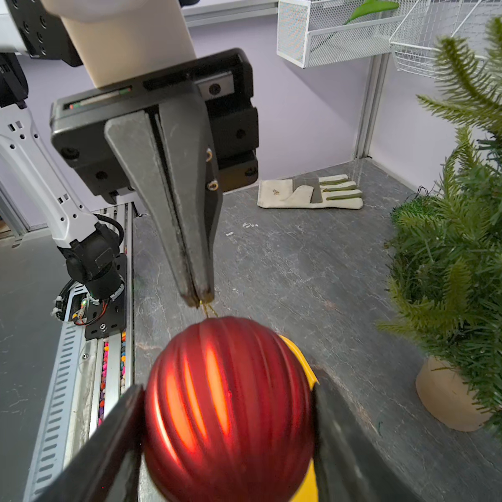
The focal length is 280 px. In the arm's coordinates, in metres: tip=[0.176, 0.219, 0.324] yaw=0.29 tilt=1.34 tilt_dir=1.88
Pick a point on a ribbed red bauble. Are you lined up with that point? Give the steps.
Ribbed red bauble: pixel (227, 391)
Where the gripper would land if lowered vertically: (224, 404)
Error right in the image ≈ 0.003 m
Error up in the image ≈ -0.007 m, after correcting for the viewing angle (in raw pixels, the point is above the landing spot)
Image right, in the arm's axes = (cos(yaw), sin(yaw)) = (cos(0.29), sin(0.29)) = (0.958, 0.286)
Image up, in the arm's axes = (-sin(yaw), cos(yaw)) = (-0.286, 0.958)
Move = error right × image right + error up × image up = 0.003 × (0.958, 0.286) + (-0.007) × (-0.286, 0.958) = (0.005, -0.006) m
Target = tip + move = (0.176, 0.219) + (0.005, -0.006) = (0.181, 0.213) m
Length of the move = √(0.005² + (-0.006)²) = 0.008 m
Lined up (within 0.02 m)? 0.008 < 0.02, so yes
